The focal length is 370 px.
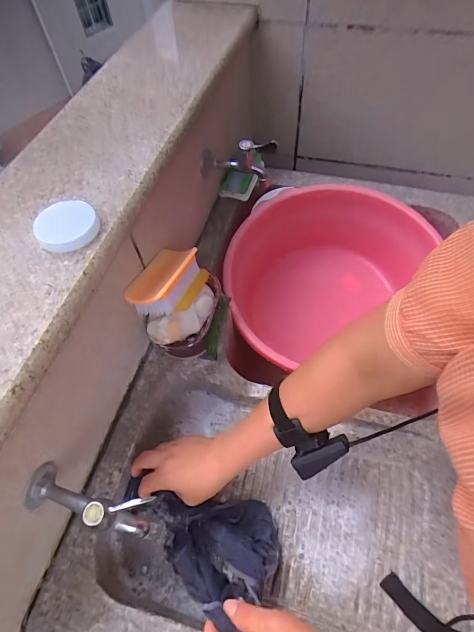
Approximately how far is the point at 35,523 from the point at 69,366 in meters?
0.192

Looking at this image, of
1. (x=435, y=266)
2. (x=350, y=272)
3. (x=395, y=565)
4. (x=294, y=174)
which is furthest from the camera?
(x=350, y=272)

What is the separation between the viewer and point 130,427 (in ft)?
1.825

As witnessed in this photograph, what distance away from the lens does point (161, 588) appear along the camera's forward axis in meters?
0.512

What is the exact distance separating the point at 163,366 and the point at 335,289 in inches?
22.60

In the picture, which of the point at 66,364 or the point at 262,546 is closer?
the point at 66,364

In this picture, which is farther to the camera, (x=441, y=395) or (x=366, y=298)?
(x=366, y=298)

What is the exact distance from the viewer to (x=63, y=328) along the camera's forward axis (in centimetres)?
37.8

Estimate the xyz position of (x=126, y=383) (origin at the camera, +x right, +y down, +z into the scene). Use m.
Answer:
(-0.173, 0.106, 0.582)

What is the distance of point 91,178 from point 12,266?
6.49 inches

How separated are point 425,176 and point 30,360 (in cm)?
103.1

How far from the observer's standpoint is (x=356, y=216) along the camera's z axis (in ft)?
2.831

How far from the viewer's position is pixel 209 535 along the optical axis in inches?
19.98

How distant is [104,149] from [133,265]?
0.172 metres

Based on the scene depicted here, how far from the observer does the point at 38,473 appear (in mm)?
413

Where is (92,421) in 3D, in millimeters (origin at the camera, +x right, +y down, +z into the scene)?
(-197, 143, 505)

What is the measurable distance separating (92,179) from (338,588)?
2.037 feet

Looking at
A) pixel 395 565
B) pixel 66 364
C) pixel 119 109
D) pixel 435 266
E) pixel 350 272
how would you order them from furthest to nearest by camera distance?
pixel 350 272 → pixel 119 109 → pixel 395 565 → pixel 66 364 → pixel 435 266

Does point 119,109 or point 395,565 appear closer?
point 395,565

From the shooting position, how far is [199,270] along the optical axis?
1.938ft

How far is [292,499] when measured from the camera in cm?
54.3

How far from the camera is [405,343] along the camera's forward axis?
0.309 m

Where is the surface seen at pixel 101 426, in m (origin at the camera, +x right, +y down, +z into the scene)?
(-0.195, 0.160, 0.534)
